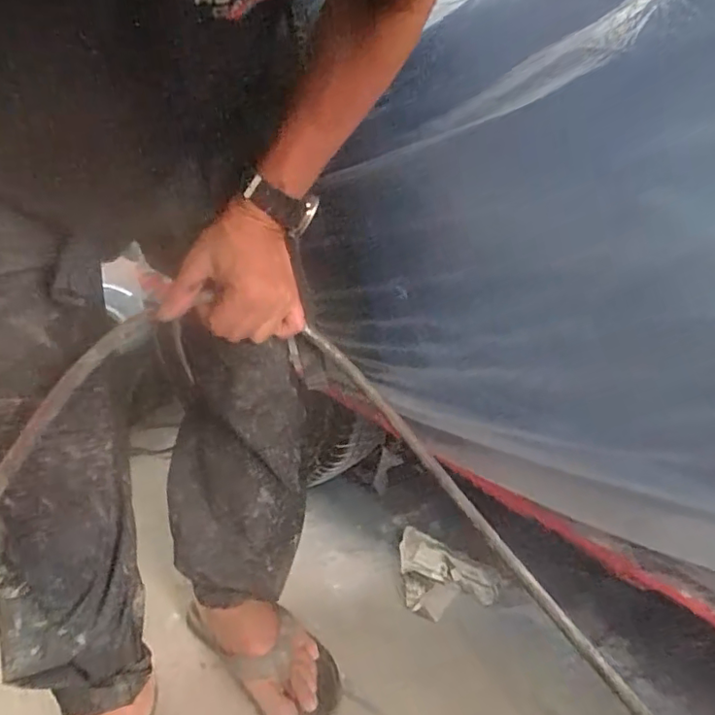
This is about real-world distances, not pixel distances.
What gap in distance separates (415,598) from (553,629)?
0.691 ft

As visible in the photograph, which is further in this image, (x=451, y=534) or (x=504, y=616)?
(x=451, y=534)

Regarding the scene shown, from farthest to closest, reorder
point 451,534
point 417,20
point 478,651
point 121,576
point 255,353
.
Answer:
point 451,534 > point 478,651 > point 121,576 > point 255,353 > point 417,20

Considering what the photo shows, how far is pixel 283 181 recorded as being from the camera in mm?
469

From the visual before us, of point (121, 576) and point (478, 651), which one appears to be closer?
point (121, 576)

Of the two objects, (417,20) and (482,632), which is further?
(482,632)

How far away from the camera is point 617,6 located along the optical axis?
0.380 metres

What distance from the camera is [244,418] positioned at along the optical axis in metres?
0.552

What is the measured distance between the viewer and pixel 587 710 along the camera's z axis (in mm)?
733

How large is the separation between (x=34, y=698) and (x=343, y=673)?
37.6 cm

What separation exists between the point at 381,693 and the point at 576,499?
1.280ft

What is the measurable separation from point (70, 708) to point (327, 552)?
408mm

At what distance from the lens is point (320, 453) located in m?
0.860

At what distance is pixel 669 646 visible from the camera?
810mm

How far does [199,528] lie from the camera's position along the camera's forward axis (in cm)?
65.2

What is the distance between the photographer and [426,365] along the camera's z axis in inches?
25.96

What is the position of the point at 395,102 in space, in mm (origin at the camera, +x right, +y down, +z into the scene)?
(38, -253, 553)

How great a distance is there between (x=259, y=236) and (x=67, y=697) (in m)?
0.538

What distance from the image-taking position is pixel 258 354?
517 mm

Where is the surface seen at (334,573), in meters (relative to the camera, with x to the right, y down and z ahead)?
(-0.036, 0.343, 0.881)

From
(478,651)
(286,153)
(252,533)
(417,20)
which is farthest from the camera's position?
(478,651)

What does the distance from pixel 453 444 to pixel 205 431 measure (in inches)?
10.98

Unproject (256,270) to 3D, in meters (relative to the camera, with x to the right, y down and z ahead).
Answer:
(-0.086, -0.074, 0.475)
